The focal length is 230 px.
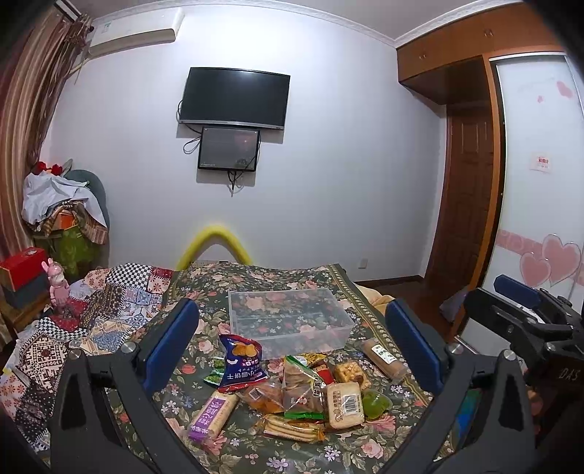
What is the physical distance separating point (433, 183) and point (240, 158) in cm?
191.8

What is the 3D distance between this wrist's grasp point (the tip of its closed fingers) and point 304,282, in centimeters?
66.2

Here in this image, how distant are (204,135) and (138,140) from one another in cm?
51.6

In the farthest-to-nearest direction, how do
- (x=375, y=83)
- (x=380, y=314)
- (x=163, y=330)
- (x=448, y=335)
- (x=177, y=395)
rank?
(x=375, y=83)
(x=448, y=335)
(x=380, y=314)
(x=177, y=395)
(x=163, y=330)

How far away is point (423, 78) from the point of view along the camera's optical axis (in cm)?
136.6

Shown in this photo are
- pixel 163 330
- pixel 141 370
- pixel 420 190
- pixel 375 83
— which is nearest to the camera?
pixel 141 370

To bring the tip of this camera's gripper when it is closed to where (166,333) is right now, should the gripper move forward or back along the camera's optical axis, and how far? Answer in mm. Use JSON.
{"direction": "back", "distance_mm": 53}

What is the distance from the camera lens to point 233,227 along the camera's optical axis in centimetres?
156.3

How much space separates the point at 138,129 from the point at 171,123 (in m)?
0.26

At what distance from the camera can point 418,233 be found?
82.12 inches

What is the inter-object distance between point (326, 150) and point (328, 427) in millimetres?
1660

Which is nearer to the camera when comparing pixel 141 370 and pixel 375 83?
pixel 141 370

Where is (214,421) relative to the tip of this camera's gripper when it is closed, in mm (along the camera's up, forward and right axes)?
(-232, 95, -113)

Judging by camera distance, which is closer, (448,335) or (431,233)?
(448,335)

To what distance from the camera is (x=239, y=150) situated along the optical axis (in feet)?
4.47

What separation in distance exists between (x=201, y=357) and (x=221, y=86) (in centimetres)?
152.7

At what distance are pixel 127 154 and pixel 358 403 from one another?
70.22 inches

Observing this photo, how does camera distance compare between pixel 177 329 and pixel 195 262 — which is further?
pixel 195 262

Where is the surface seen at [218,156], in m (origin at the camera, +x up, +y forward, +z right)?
(0.512, 1.334, -0.480)

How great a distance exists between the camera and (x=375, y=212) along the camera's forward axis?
6.102 feet

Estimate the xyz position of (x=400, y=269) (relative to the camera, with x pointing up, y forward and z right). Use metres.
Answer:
(-0.354, 2.150, 1.128)

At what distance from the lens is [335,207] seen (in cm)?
174.1

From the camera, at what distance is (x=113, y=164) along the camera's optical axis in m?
1.18

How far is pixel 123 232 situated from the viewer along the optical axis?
1.32 meters

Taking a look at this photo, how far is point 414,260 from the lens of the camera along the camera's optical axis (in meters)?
2.18

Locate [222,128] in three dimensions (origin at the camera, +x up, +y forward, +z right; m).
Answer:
(0.702, 1.295, -0.458)

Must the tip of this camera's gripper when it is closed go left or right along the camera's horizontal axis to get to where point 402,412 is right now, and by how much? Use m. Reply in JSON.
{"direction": "right", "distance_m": 0.182}
